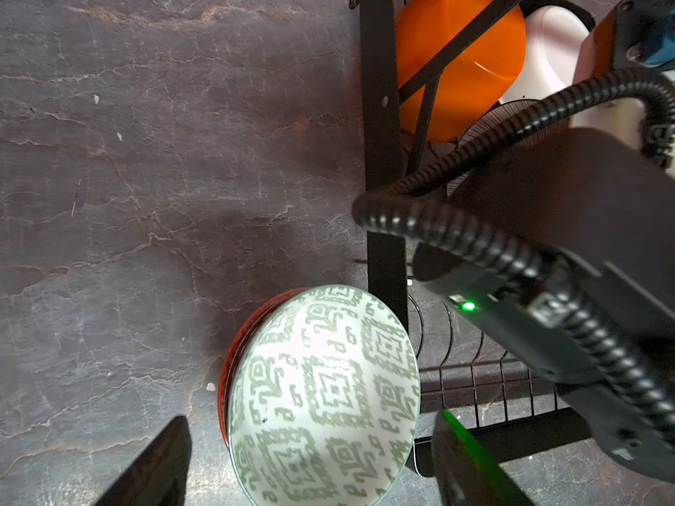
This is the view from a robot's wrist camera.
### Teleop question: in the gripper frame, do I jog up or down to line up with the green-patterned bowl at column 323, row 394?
down

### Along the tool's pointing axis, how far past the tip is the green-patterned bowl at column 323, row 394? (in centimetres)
9.6

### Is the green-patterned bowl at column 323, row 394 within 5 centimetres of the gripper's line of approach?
no

